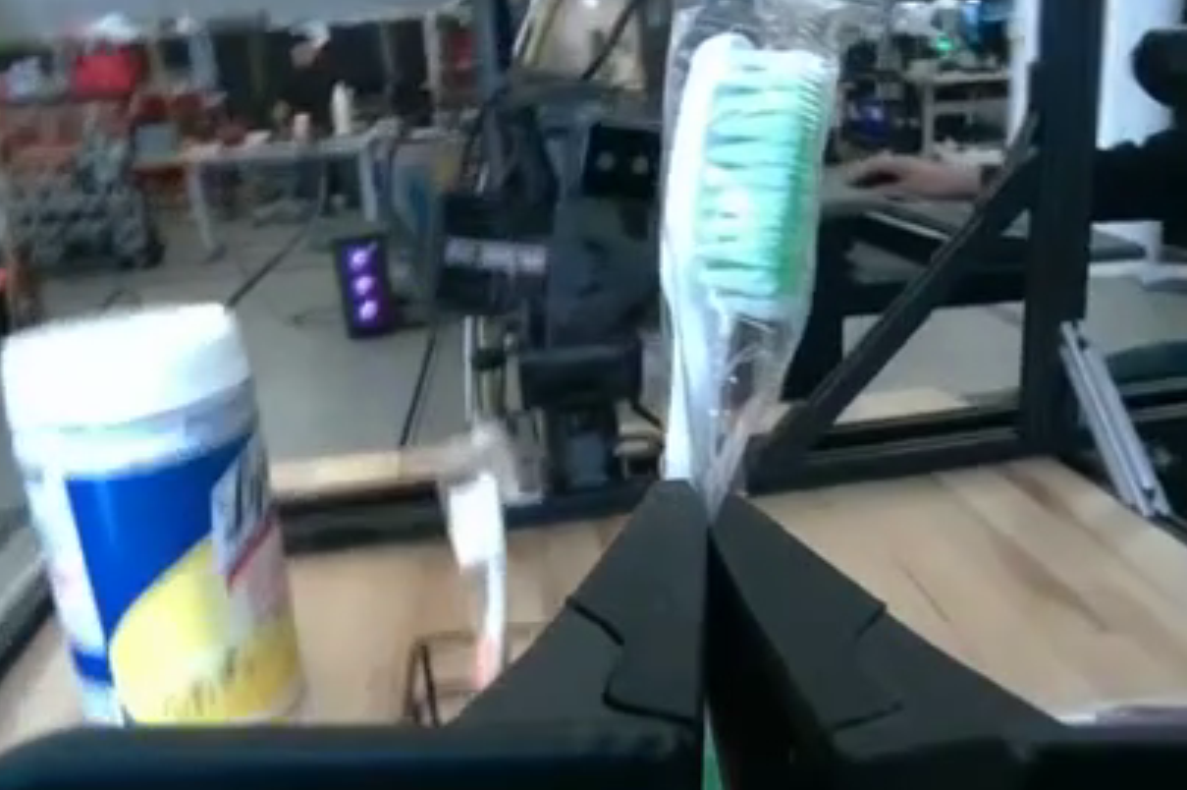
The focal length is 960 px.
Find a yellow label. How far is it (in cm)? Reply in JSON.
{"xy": [204, 647], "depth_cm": 45.2}
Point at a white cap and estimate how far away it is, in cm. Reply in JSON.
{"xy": [101, 369], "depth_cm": 42.1}
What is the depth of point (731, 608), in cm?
8.3
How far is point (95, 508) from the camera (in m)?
0.424
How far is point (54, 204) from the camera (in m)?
4.672
